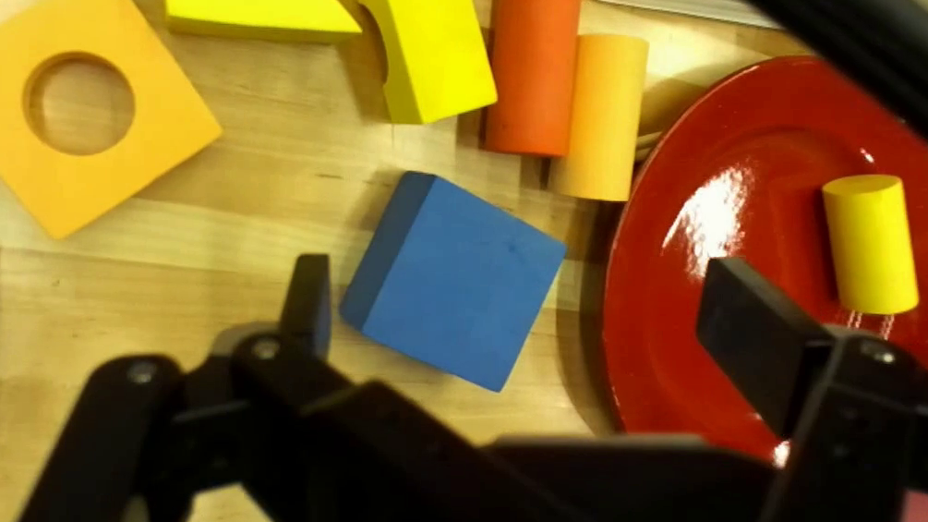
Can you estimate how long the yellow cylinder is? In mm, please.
roughly 84 millimetres
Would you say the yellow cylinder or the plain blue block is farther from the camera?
the yellow cylinder
